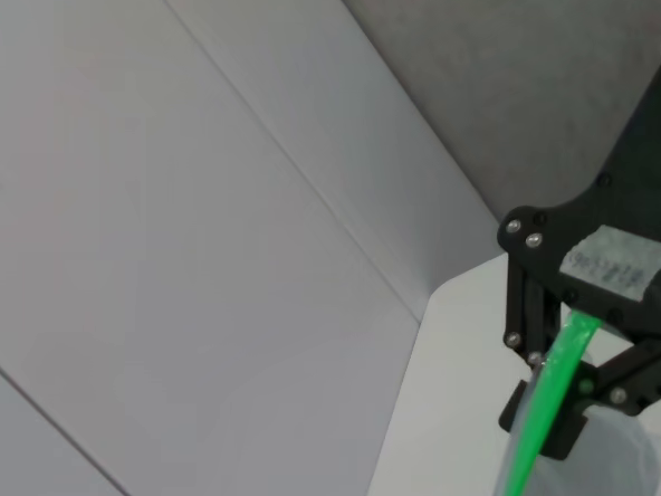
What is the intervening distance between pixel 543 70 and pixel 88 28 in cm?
52.1

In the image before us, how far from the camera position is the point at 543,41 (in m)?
0.78

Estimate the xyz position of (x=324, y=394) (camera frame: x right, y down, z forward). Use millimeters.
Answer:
(-5, 129, 597)

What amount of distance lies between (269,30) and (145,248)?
0.32 m

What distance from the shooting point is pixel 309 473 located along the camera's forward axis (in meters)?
0.55

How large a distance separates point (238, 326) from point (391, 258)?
10.03 inches

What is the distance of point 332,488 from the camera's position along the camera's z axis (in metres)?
0.57

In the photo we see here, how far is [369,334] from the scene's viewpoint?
26.49 inches

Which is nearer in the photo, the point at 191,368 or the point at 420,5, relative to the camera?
the point at 191,368

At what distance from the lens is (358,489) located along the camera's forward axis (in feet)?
1.95

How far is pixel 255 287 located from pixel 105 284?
0.460 feet

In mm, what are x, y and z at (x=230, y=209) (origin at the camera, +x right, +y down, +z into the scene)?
(-85, -33, 581)

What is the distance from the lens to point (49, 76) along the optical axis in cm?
48.3

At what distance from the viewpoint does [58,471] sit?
404 millimetres

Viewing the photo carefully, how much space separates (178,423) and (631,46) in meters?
0.59

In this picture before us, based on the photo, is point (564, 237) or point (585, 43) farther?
point (585, 43)

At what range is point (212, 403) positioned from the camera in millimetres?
502

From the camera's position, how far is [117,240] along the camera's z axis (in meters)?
0.48

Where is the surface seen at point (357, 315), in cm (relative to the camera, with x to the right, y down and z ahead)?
(2.7, 6.7, 67.0)

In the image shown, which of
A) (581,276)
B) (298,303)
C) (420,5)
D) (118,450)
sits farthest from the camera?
(420,5)

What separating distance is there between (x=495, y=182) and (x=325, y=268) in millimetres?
398

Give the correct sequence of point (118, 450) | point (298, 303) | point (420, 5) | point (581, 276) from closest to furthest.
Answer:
point (581, 276)
point (118, 450)
point (298, 303)
point (420, 5)

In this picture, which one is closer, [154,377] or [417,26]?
[154,377]
